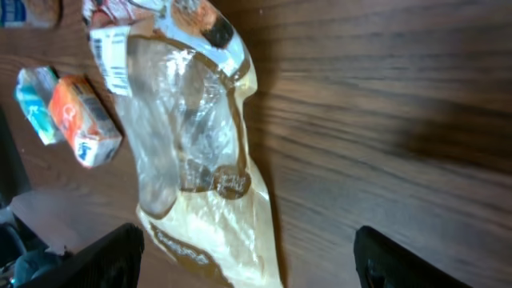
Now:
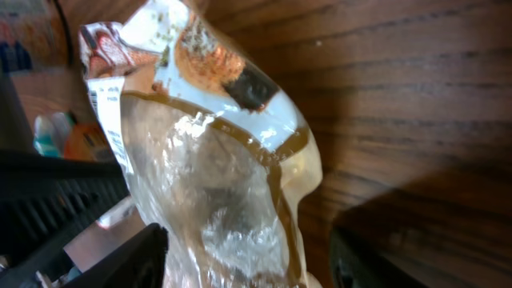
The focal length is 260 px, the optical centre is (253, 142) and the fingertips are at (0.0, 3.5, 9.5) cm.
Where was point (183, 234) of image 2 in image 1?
[168, 138]
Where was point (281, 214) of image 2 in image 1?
[234, 115]
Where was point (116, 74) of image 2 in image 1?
[121, 24]
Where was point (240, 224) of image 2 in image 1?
[207, 127]
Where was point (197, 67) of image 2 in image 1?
[185, 20]
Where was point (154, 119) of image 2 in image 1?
[154, 53]
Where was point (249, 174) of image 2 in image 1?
[215, 91]
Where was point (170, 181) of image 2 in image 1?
[162, 96]
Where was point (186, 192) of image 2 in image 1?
[172, 105]
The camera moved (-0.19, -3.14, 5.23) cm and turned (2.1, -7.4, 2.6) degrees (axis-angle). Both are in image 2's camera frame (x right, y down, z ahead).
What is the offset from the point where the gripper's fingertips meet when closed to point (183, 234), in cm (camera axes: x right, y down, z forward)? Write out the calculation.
In image 1: (168, 138)
Lens distortion: small
Without the rotation = (168, 138) rotated by (-2.1, 7.4, -2.6) degrees = (204, 151)
Parallax in y = 151 − 234 = -83 px
Pixels from centre = 151 − 142 = 9 px
Depth = (focal length × move down − pixels from centre × move ahead) / parallax = (260 × (-3.14) − 9 × 5.23) / (-83) = (-816.4 − 47.07) / (-83) = -863.47 / (-83) = 10.4 cm
Right of the camera = (x − centre x) × depth / focal length = (183 − 253) × 10.4 / 260 = -2.8 cm
Down from the camera = (y − centre y) × depth / focal length = (234 − 142) × 10.4 / 260 = 3.7 cm
From the fingertips = (right, down, depth) − fingertips = (-2.8, 3.7, 10.4) − (0.0, 3.5, 9.5) = (-2.8, 0.2, 0.9) cm
If I closed now, would that point be between the fingertips? maybe
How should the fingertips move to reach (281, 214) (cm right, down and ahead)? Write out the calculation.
In image 1: (234, 115)
Lens distortion: small
Without the rotation = (234, 115) rotated by (-2.1, 7.4, -2.6) degrees = (267, 125)
Parallax in y = 125 − 214 = -89 px
Pixels from centre = 125 − 142 = -17 px
Depth = (focal length × move down − pixels from centre × move ahead) / parallax = (260 × (-3.14) − (-17) × 5.23) / (-89) = (-816.4 − (-88.91)) / (-89) = -727.49 / (-89) = 8.2 cm
Right of the camera = (x − centre x) × depth / focal length = (281 − 253) × 8.2 / 260 = 0.9 cm
Down from the camera = (y − centre y) × depth / focal length = (214 − 142) × 8.2 / 260 = 2.3 cm
From the fingertips = (right, down, depth) − fingertips = (0.9, 2.3, 8.2) − (0.0, 3.5, 9.5) = (0.9, -1.2, -1.3) cm
If I closed now, would that point be between the fingertips? maybe
